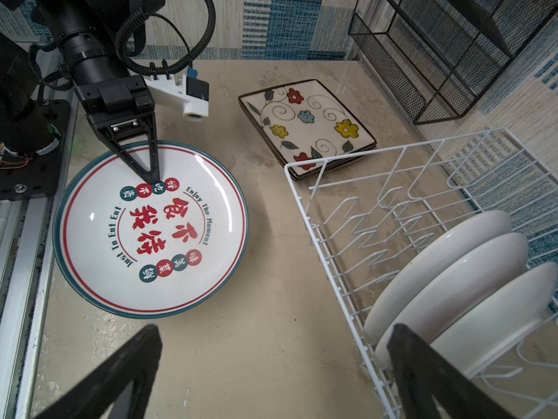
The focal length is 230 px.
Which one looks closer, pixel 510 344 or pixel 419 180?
pixel 510 344

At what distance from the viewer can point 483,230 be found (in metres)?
0.22

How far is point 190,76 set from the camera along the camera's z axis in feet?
1.03

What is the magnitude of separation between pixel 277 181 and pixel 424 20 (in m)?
0.50

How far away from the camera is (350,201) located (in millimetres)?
446

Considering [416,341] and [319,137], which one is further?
[319,137]

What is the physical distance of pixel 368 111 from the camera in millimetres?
603

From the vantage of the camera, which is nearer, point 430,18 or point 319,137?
point 319,137

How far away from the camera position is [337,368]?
30.6 cm

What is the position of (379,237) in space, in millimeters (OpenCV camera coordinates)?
(177, 45, 420)

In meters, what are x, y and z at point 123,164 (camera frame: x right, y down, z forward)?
(-0.191, -0.051, 0.286)

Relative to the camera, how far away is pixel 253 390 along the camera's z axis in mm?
279

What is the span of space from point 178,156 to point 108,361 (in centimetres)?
27.2

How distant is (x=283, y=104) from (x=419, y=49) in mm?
362

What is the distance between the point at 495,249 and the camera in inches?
8.20

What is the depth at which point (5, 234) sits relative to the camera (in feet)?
1.02

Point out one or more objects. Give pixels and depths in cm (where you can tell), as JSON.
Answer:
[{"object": "white wire dish rack", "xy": [307, 218]}, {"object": "square flowered plate", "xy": [306, 123], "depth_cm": 48.2}, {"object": "round white plate", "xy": [151, 232], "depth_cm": 29.4}]

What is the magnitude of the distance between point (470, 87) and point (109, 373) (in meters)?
0.65
